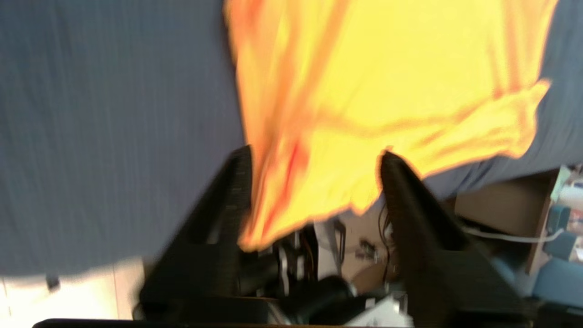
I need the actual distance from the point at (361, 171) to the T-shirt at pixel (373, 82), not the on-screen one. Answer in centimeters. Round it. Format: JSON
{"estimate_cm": 9}
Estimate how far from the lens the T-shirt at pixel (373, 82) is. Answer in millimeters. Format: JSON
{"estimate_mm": 291}
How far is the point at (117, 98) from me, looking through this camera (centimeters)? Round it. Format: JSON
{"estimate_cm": 17}
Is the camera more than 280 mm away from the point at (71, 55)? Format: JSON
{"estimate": false}
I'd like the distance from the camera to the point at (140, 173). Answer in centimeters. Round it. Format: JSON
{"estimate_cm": 19}
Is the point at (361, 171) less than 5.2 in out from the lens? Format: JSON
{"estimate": false}
